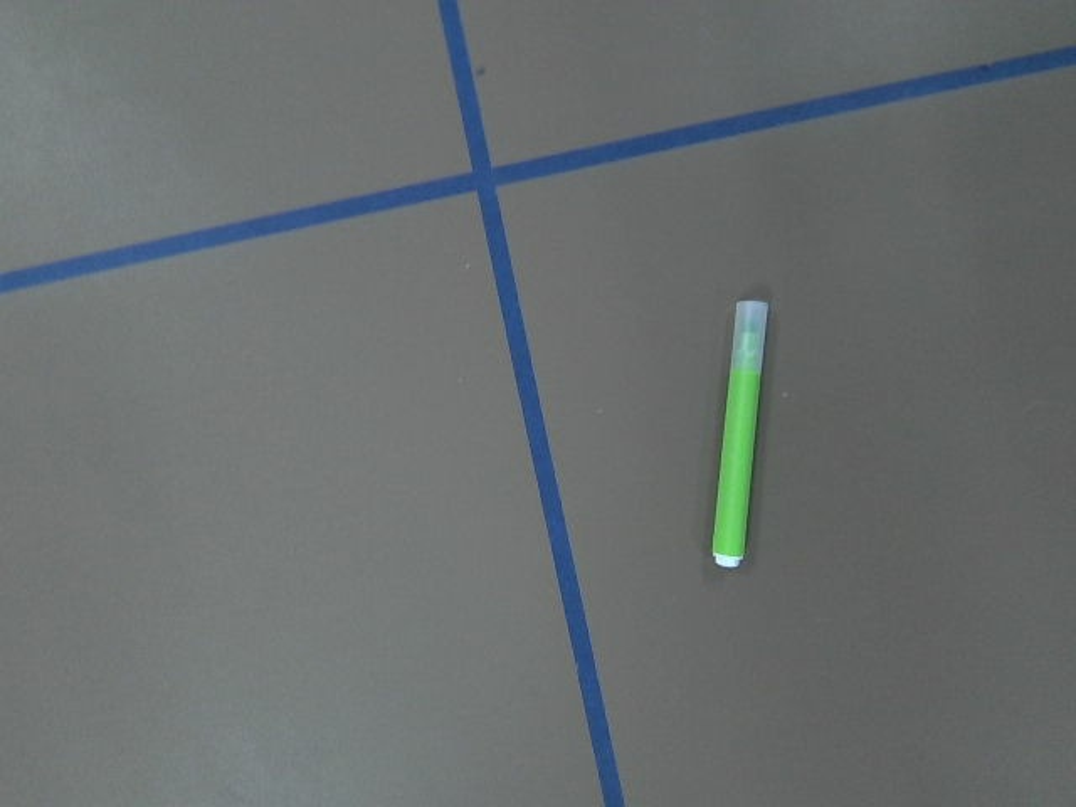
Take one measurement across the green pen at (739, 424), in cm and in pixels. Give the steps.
True size ≈ 13.5 cm
Opposite edges: (726, 567), (752, 301)
Size in pixels = √((752 − 726)² + (567 − 301)²) = 267 px
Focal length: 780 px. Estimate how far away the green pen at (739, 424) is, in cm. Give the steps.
Depth = focal length × true size / size in pixels = 780 × 13.5 / 267 = 39.4 cm
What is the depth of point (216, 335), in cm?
40.8
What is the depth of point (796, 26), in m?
0.408
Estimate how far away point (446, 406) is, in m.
0.407
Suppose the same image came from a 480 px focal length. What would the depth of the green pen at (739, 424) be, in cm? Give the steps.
Depth = focal length × true size / size in pixels = 480 × 13.5 / 267 = 24.3 cm
